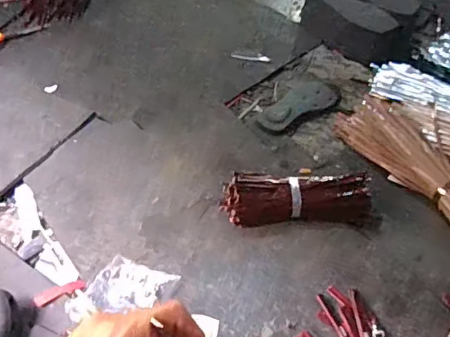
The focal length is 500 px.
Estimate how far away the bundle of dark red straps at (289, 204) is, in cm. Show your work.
Opposite edges: (223, 200), (371, 200)
Actual size ≈ 26.2 cm
Size in the image = 371 − 223 = 148 px
Depth = focal length × actual size ÷ size in the image = 500 × 26.2 ÷ 148 = 88.5 cm
